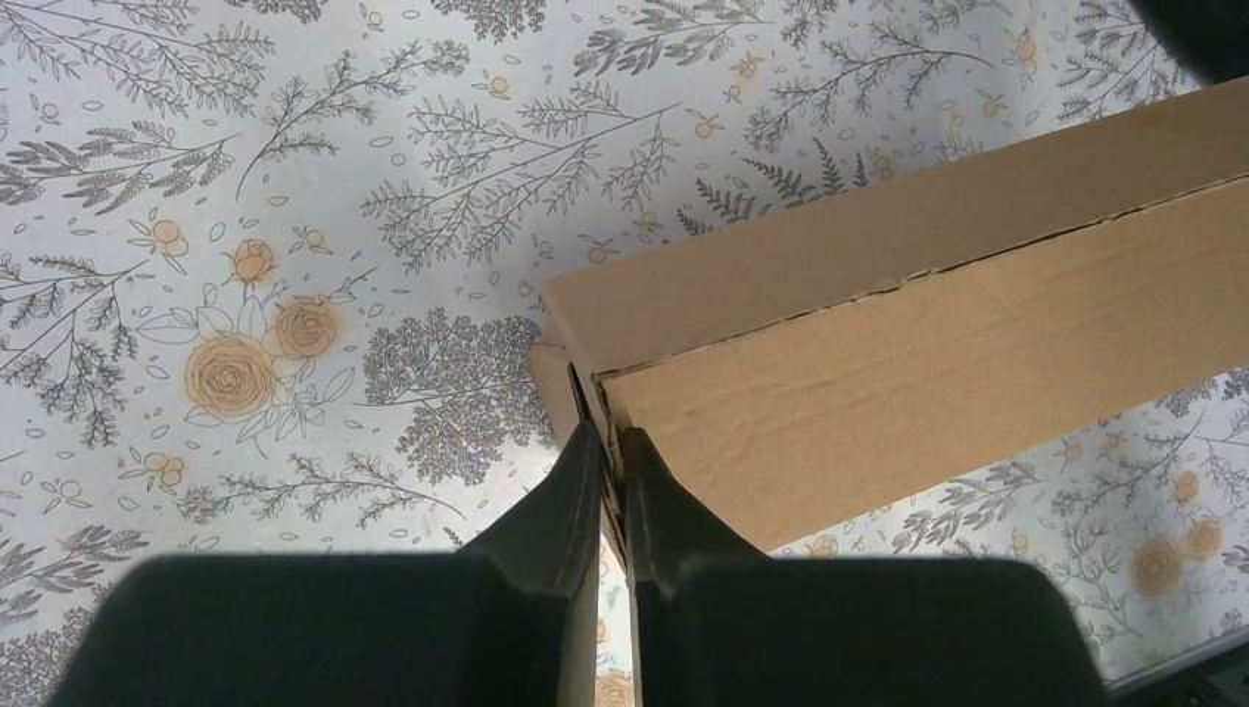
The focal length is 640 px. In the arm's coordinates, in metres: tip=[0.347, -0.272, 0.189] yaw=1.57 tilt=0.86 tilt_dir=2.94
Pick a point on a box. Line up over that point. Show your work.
Box: pixel (821, 345)
Where the gripper would land: (543, 386)
Gap right in the picture ~ 0.049 m
Gap up in the picture ~ 0.022 m
Picture right, in the arm's axes = (cos(yaw), sin(yaw)) = (cos(1.57), sin(1.57)) = (0.001, 1.000)
Picture up, in the arm's axes = (-sin(yaw), cos(yaw)) = (-1.000, 0.001)
Move = gap right * picture right + gap up * picture up = 0.049 * (0.001, 1.000) + 0.022 * (-1.000, 0.001) = (-0.022, 0.049) m
New position = tip + move = (0.347, -0.272) + (-0.022, 0.049) = (0.325, -0.223) m
Length of the move = sqrt((-0.022)**2 + 0.049**2) = 0.054 m
Lined up before the move (within 0.02 m)? 0.054 >= 0.02, so no
